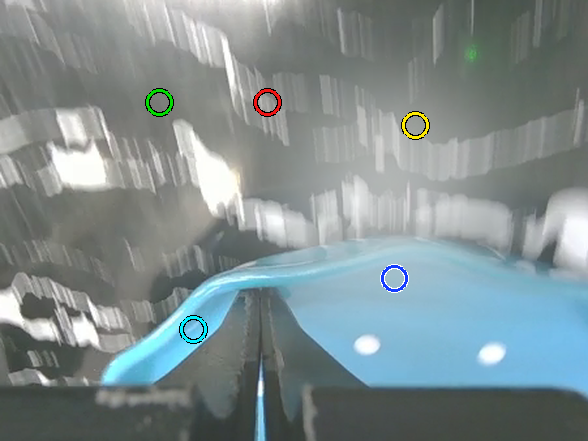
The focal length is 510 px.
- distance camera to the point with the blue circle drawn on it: 6 inches
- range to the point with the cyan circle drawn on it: 6 inches
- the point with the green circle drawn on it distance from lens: 5 inches
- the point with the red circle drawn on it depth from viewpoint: 5 inches
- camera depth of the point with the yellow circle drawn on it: 5 inches
